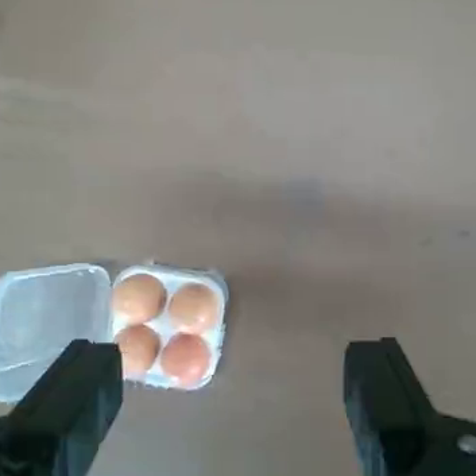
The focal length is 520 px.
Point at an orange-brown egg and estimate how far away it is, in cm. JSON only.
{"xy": [194, 308], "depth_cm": 45.4}
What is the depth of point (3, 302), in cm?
39.6
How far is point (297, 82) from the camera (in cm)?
47.1
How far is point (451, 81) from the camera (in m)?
0.460
